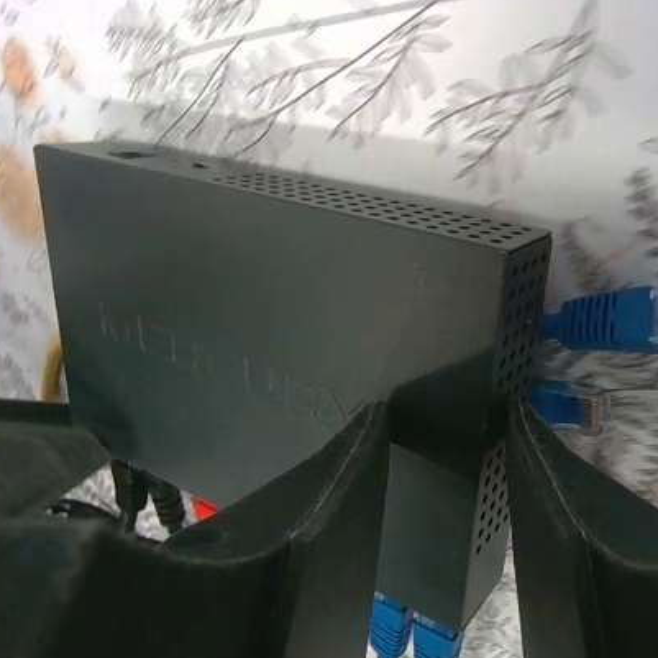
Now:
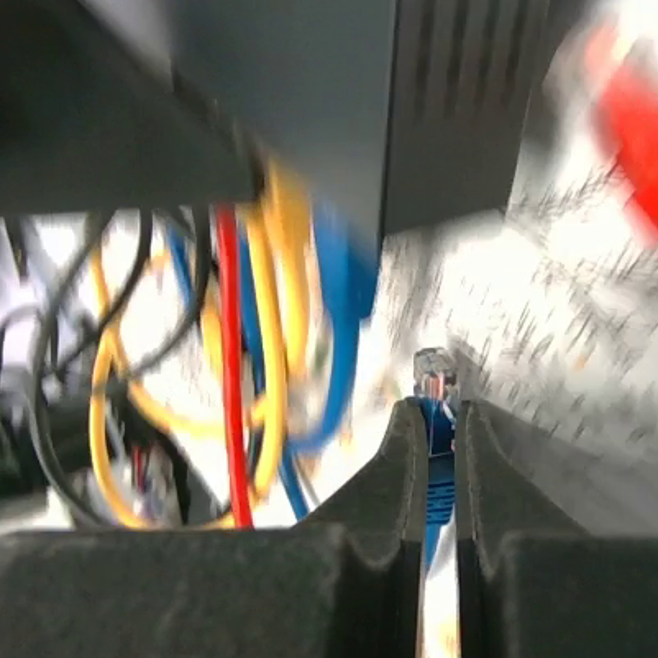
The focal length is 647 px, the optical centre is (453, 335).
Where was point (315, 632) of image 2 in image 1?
on the gripper
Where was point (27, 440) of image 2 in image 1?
out of view
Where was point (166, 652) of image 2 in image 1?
on the gripper
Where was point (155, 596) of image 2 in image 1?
on the gripper
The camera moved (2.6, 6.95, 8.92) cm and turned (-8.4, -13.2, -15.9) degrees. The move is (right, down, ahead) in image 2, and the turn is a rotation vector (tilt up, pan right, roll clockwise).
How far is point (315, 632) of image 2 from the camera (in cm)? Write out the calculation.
In image 1: it moves with the camera, so can't triangulate
Depth by eye ~ 3.2 cm
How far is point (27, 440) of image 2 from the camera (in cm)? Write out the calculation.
In image 1: out of view, so can't triangulate
Depth by eye ~ 41.9 cm
